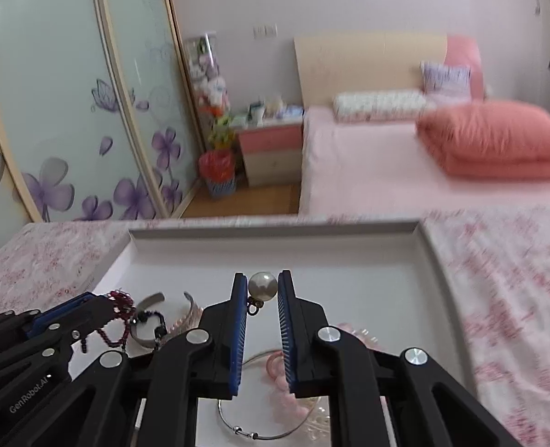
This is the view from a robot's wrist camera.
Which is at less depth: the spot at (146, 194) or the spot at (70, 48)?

spot at (70, 48)

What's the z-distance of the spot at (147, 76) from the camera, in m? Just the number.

1.46

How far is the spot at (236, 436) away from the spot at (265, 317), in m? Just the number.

0.10

